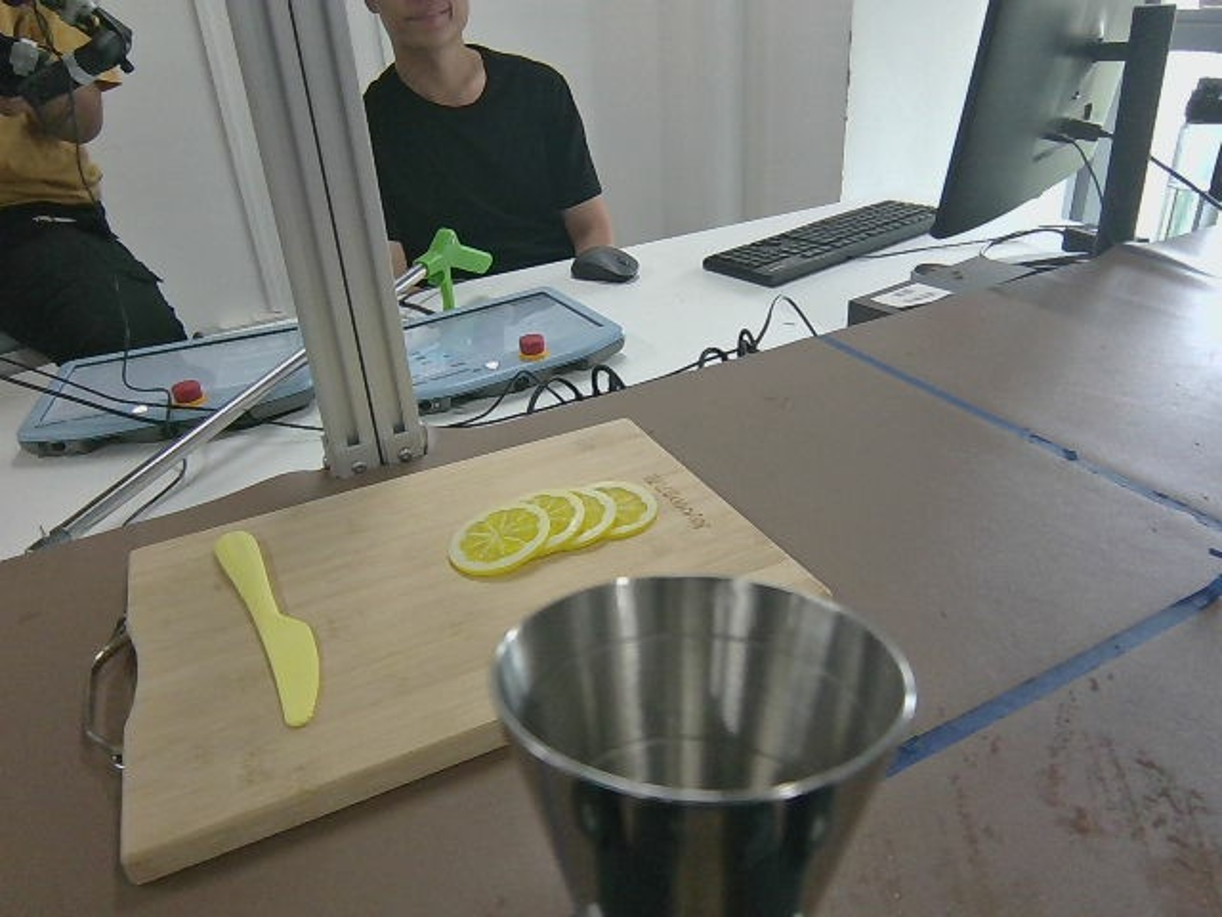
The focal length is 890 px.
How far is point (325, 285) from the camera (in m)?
0.55
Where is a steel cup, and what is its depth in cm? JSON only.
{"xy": [707, 726], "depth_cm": 16.6}
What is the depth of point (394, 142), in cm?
147.1
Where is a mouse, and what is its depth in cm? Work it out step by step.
Location: (608, 266)
Endpoints: (573, 263), (638, 263)
Size in pixels = 638 - 573 = 65 px
Real size: about 9.6 cm
Depth = focal length * real size / size in pixels = 890 * 9.6 / 65 = 131.4 cm
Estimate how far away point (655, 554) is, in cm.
48.7
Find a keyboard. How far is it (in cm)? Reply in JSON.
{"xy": [778, 258], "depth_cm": 128.4}
